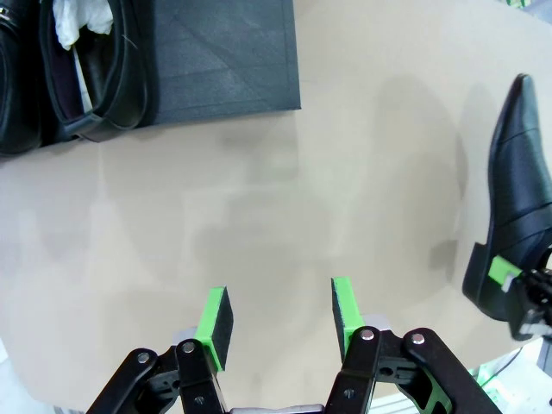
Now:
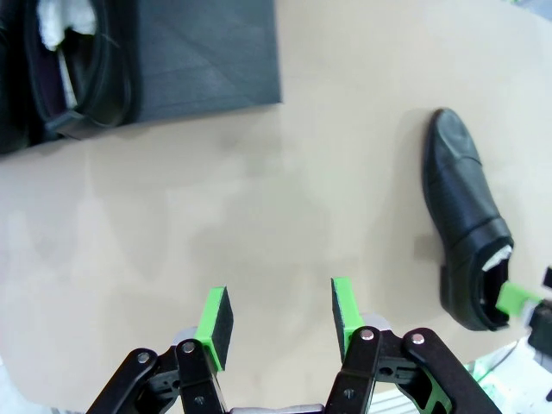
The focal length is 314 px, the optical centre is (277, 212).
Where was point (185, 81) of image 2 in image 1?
[202, 84]
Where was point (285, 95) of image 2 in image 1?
[302, 100]
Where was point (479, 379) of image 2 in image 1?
[482, 384]
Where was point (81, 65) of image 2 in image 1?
[96, 65]
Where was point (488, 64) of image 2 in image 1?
[500, 72]
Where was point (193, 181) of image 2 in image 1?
[207, 184]
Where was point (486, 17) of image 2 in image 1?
[499, 25]
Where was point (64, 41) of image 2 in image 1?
[78, 40]
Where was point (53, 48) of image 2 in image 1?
[68, 48]
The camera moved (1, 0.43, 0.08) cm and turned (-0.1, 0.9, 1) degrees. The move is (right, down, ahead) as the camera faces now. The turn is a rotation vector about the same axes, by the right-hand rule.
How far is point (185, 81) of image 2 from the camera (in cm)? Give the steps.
Match in image 1: (202, 84)
Lens distortion: too large to triangulate
Depth by eye ~ 25.6 cm
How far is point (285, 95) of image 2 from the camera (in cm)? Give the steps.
Match in image 1: (302, 100)
Lens distortion: too large to triangulate
Depth by eye ~ 32.9 cm
